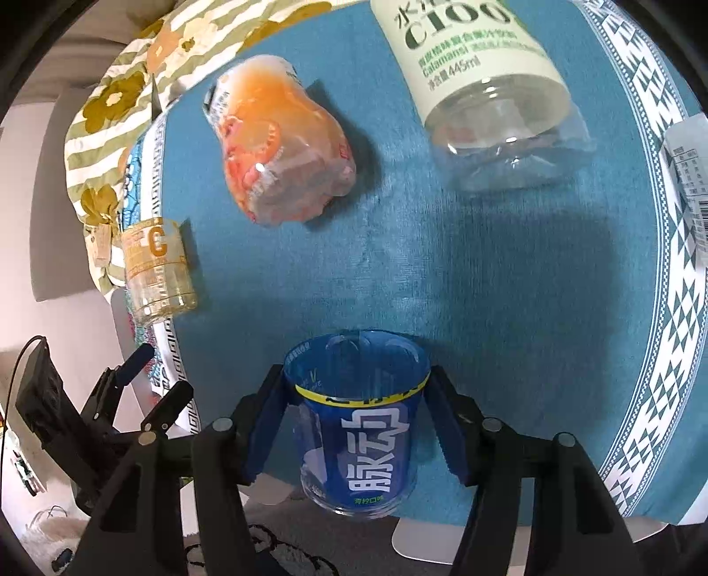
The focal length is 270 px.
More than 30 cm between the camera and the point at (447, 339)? No
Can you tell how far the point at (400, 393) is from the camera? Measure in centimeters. 8.8 cm
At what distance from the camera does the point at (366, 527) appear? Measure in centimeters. 17.1 cm
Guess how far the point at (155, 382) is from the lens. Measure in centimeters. 29.8 cm
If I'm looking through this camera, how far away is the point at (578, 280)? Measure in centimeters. 9.8 cm
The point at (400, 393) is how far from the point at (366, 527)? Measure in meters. 0.178 m
